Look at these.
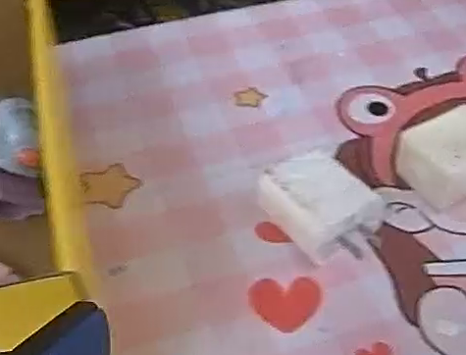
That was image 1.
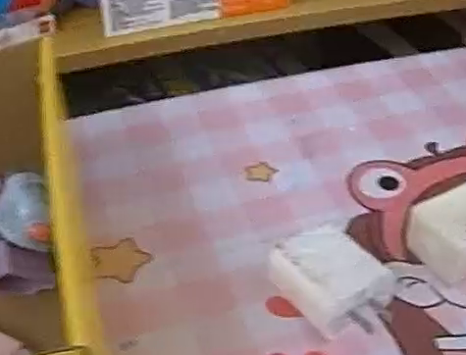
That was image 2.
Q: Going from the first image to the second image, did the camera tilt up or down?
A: up
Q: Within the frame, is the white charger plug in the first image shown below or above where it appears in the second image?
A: above
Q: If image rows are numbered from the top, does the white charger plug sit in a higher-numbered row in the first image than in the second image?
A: no
